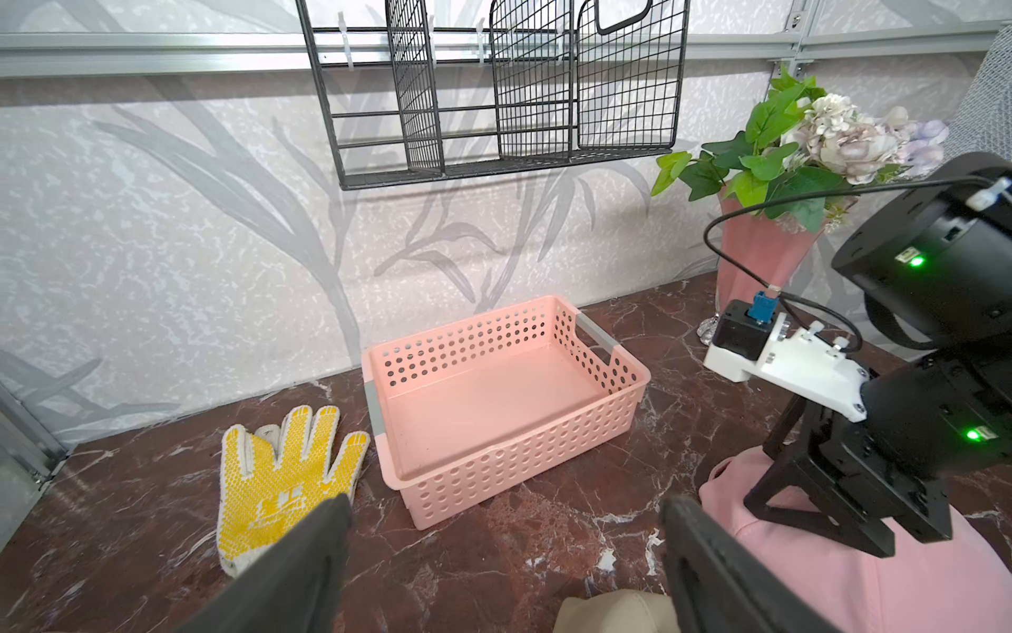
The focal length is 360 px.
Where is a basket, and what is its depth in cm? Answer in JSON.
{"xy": [493, 396], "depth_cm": 48.7}
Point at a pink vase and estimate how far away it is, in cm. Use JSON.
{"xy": [771, 251], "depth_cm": 45.2}
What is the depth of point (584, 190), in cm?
61.7
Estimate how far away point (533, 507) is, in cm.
36.5
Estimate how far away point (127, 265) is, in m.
0.42
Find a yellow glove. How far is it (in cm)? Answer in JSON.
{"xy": [279, 480], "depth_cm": 38.6}
